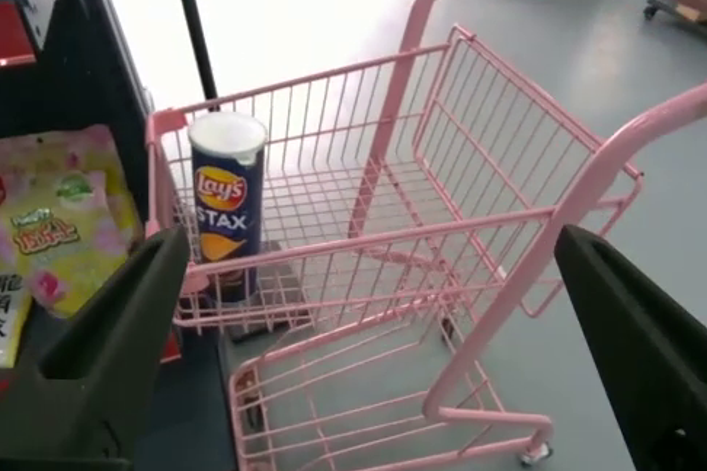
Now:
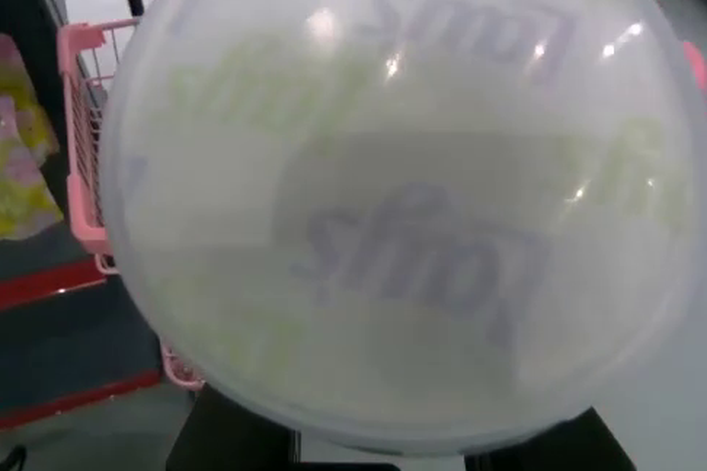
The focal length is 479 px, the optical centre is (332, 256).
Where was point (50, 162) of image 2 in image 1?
[133, 245]
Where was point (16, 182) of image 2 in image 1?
[102, 253]
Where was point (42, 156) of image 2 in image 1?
[128, 241]
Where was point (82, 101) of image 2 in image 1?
[164, 171]
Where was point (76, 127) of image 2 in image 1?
[157, 186]
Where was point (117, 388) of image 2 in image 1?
out of view
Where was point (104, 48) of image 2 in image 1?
[185, 130]
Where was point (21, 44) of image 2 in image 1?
[115, 135]
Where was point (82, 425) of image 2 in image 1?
out of view
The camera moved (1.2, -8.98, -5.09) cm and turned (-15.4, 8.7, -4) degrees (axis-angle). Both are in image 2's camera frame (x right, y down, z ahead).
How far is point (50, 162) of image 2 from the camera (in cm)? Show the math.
Same point in image 1: (133, 245)
Lens distortion: small
Corrected for the turn = (133, 245) rotated by (15.4, -8.7, 4) degrees = (34, 86)
Disparity in y = 86 − 162 = -76 px
Pixels from centre = 86 − 256 = -170 px
Depth = (focal length × move down − pixels from centre × move ahead) / disparity = (479 × (-8.98) − (-170) × (-5.09)) / (-76) = (-4301.42 − 865.3) / (-76) = -5166.72 / (-76) = 68.0 cm
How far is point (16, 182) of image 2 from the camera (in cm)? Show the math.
Same point in image 1: (102, 253)
Lens distortion: small
Corrected for the turn = (102, 253) rotated by (15.4, -8.7, 4) degrees = (-4, 92)
Disparity in y = 92 − 182 = -90 px
Pixels from centre = 92 − 256 = -164 px
Depth = (focal length × move down − pixels from centre × move ahead) / disparity = (479 × (-8.98) − (-164) × (-5.09)) / (-90) = (-4301.42 − 834.76) / (-90) = -5136.18 / (-90) = 57.1 cm
